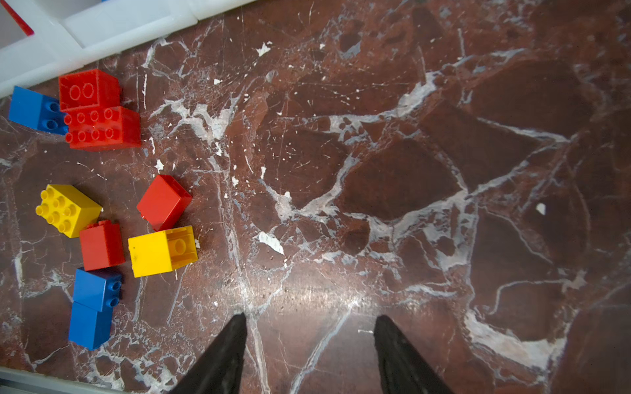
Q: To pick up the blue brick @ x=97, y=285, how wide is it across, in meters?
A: 0.043 m
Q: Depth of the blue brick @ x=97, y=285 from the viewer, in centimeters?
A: 21.7 cm
